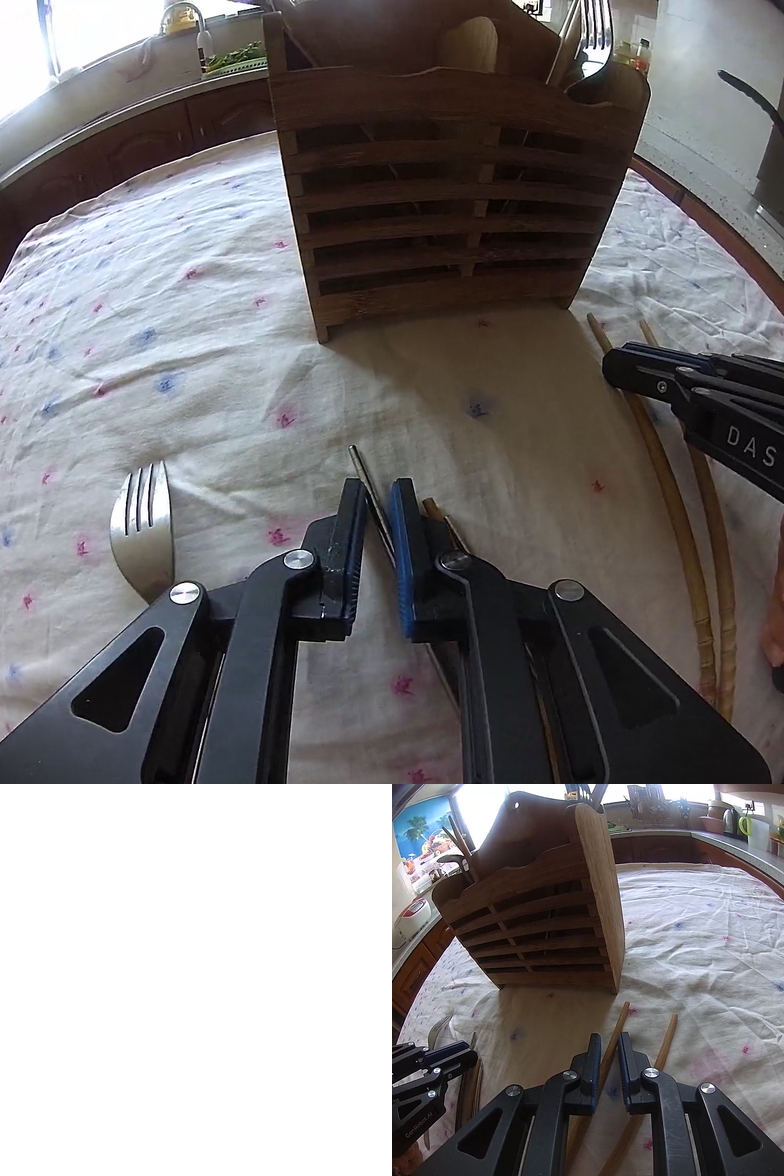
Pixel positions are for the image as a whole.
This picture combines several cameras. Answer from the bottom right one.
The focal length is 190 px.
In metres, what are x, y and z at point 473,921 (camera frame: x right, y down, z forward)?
(-0.095, -0.048, 0.126)

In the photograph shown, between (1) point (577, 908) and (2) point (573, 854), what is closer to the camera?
(2) point (573, 854)

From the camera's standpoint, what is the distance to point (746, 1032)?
9.4cm

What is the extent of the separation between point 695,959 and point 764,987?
0.246 feet

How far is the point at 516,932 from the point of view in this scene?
0.12 metres

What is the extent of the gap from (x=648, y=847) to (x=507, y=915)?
109.2cm

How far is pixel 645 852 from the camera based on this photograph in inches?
33.98

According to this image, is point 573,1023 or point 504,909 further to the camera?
point 573,1023

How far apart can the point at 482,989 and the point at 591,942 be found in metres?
0.17

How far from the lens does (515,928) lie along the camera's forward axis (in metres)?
0.12

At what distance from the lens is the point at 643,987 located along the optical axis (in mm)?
147

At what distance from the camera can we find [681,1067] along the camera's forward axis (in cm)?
9.8

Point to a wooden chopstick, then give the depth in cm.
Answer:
[618, 1025], 13.1 cm

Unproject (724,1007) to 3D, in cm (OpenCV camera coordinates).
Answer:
(10.4, 2.0, 11.2)

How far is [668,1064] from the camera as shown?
102mm

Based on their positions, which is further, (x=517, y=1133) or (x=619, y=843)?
(x=619, y=843)

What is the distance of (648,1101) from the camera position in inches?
2.37

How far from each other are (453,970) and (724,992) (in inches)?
15.63
